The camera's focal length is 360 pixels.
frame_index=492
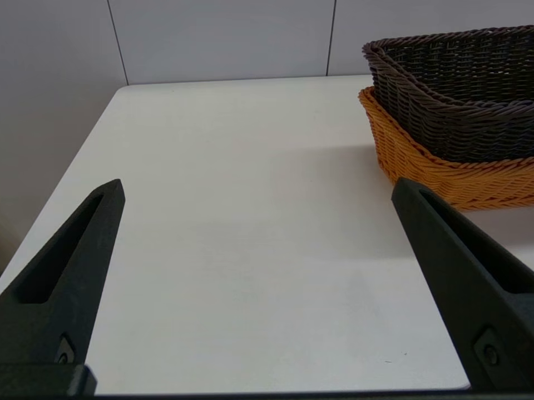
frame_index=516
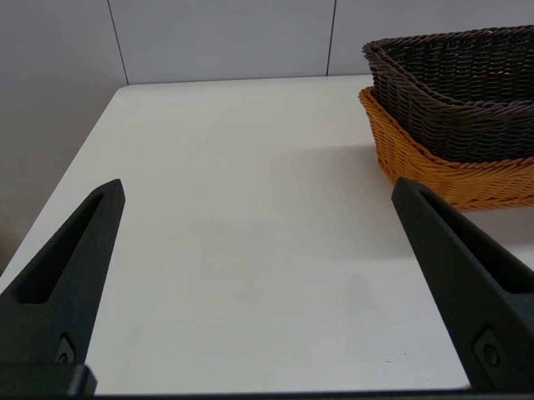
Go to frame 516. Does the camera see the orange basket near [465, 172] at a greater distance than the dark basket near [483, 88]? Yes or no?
No.

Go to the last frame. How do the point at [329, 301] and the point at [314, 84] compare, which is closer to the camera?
The point at [329, 301].

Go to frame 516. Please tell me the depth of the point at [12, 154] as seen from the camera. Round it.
About 31 inches.

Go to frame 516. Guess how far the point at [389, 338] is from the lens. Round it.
About 12 inches.

